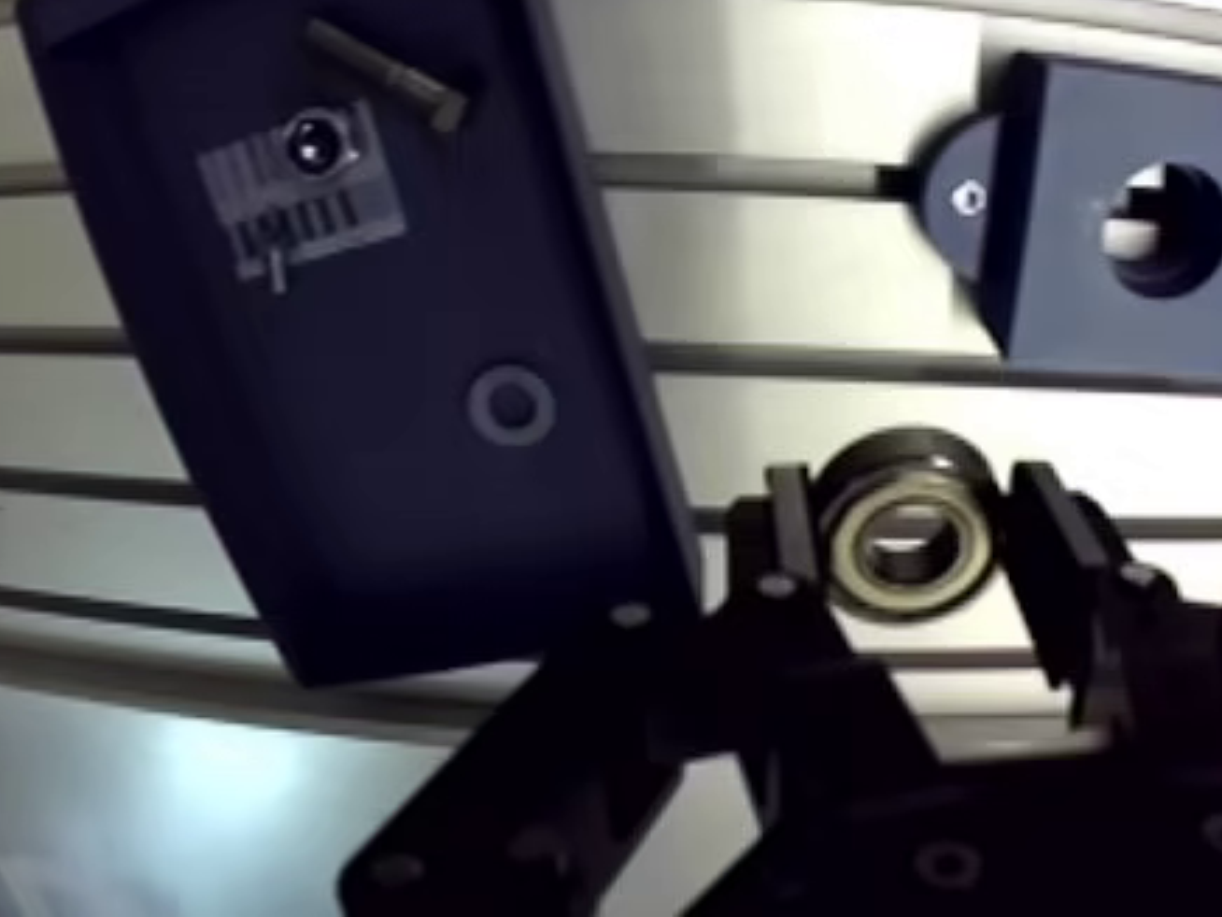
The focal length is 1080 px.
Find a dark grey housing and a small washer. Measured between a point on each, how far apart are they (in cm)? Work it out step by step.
Dark grey housing: pixel (1144, 228), depth ≈ 26.7 cm
Small washer: pixel (511, 405), depth ≈ 28.2 cm
Gap in the image plane ≈ 17.4 cm
Depth gap = 28.2 − 26.7 = 1.5 cm
Straight-line distance = √(gap in the image plane² + depth gap²) = √(17.4² + 1.5²) = 17.5 cm
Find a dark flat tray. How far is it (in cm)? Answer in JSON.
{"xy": [354, 284], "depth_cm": 26.8}
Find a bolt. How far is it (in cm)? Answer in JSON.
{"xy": [382, 71], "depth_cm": 23.4}
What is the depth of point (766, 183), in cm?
27.2
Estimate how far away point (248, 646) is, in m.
0.33
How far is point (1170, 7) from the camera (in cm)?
25.1
